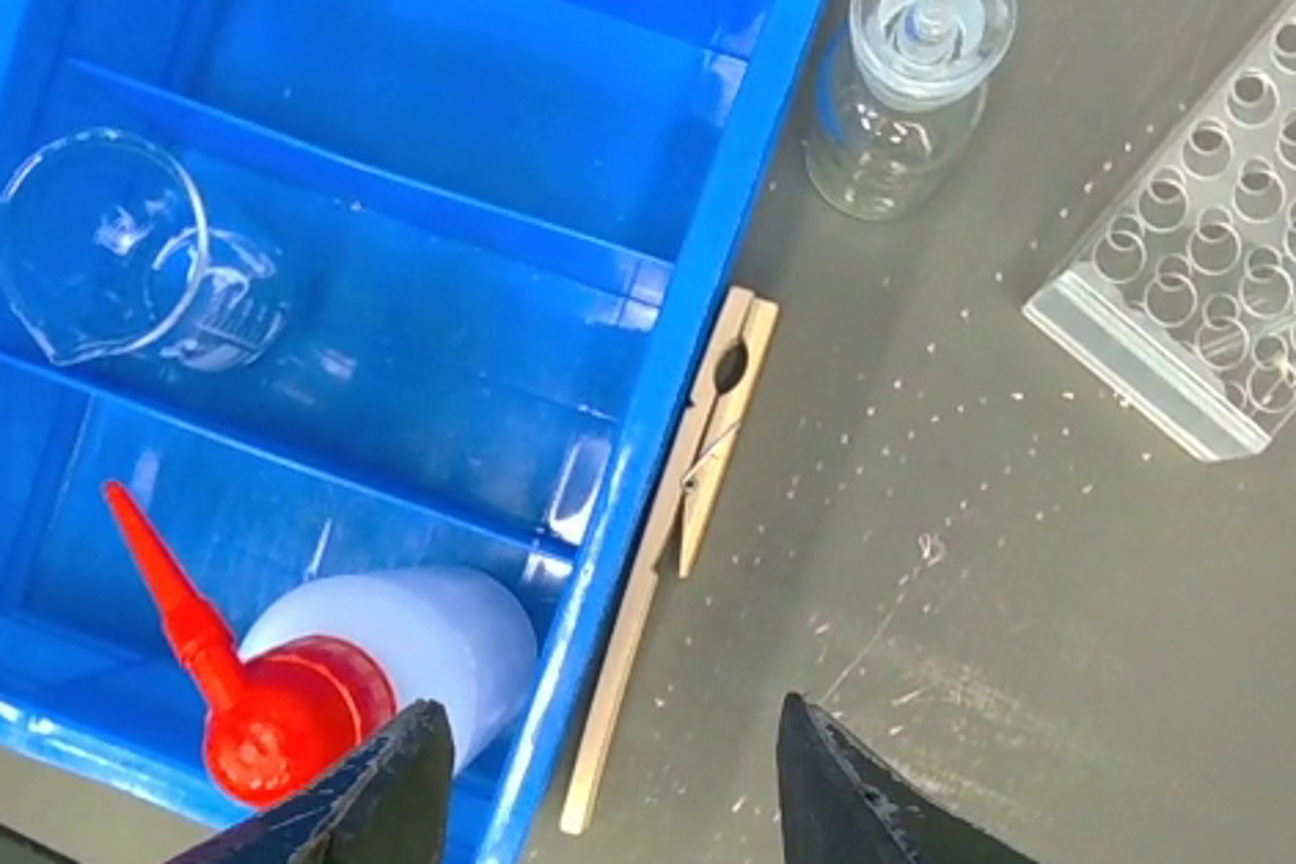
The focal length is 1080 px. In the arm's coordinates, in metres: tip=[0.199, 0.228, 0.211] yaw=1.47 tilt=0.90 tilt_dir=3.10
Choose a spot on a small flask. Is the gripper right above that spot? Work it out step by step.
Small flask: at (925, 39)
Where the gripper would land: (667, 655)
Gap right in the picture ≈ 0.062 m
Gap up in the picture ≈ 0.149 m
Picture right, in the arm's axes = (cos(yaw), sin(yaw)) = (cos(1.47), sin(1.47)) = (0.101, 0.995)
Picture up, in the arm's axes = (-sin(yaw), cos(yaw)) = (-0.995, 0.101)
Move = gap right * picture right + gap up * picture up = 0.062 * (0.101, 0.995) + 0.149 * (-0.995, 0.101) = (-0.142, 0.077) m
Goal = tip + move = (0.199, 0.228) + (-0.142, 0.077) = (0.057, 0.305) m
Distance to move = sqrt((-0.142)^2 + 0.077^2) = 0.162 m
Lined up (within 0.02 m)? 0.162 >= 0.02, so no
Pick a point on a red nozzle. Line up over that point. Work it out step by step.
Red nozzle: at (295, 708)
Where the gripper would land: (667, 655)
Gap right in the picture ≈ -0.065 m
Gap up in the picture ≈ -0.004 m
Picture right, in the arm's axes = (cos(yaw), sin(yaw)) = (cos(1.47), sin(1.47)) = (0.101, 0.995)
Picture up, in the arm's axes = (-sin(yaw), cos(yaw)) = (-0.995, 0.101)
Move = gap right * picture right + gap up * picture up = -0.065 * (0.101, 0.995) + (-0.004) * (-0.995, 0.101) = (-0.003, -0.065) m
Goal = tip + move = (0.199, 0.228) + (-0.003, -0.065) = (0.196, 0.163) m
Distance to move = sqrt((-0.003)^2 + (-0.065)^2) = 0.065 m
Lined up already (within 0.02 m)? 0.065 >= 0.02, so no
